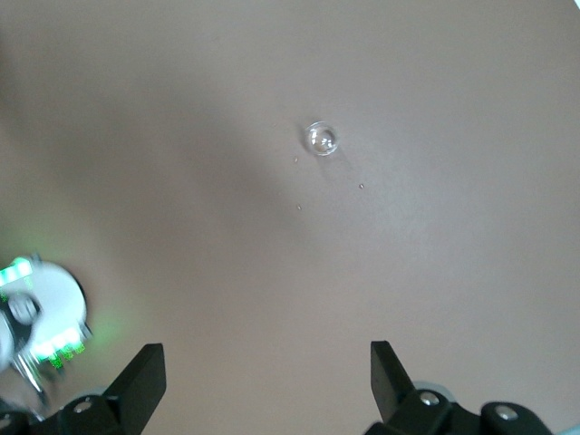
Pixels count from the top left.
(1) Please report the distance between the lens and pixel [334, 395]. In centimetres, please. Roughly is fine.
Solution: 65 cm.
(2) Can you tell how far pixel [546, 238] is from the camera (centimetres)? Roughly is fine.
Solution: 57 cm.
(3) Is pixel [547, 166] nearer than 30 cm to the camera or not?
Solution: No.
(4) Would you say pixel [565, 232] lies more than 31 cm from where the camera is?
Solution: Yes.
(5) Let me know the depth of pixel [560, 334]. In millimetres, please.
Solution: 592 mm.
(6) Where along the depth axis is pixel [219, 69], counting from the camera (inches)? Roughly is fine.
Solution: 23 in.
